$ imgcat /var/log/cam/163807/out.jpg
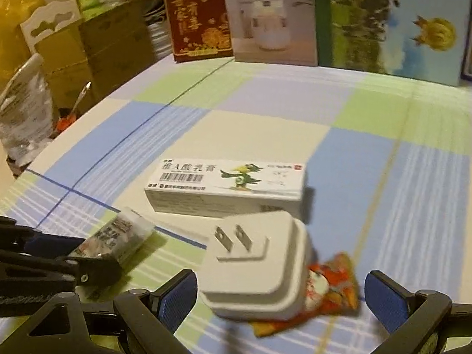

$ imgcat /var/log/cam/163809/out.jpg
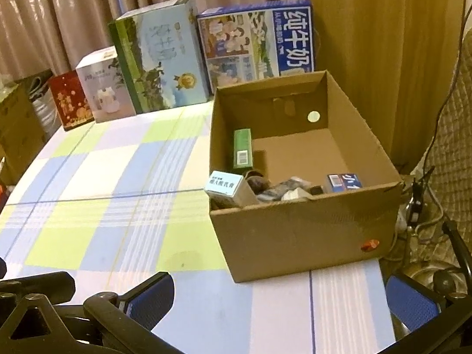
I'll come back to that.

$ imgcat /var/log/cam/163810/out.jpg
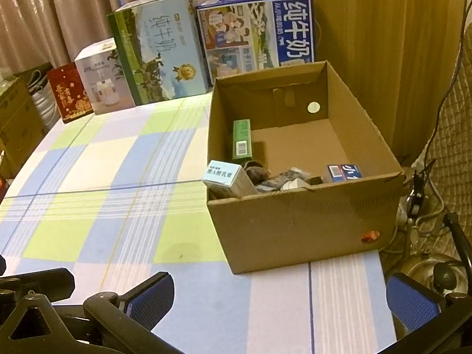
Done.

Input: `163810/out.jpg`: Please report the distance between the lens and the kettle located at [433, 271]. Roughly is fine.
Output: Depth: 511mm.
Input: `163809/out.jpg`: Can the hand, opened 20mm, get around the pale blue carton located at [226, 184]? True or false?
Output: False
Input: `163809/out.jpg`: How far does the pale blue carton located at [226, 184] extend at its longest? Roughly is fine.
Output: It comes to about 53mm.
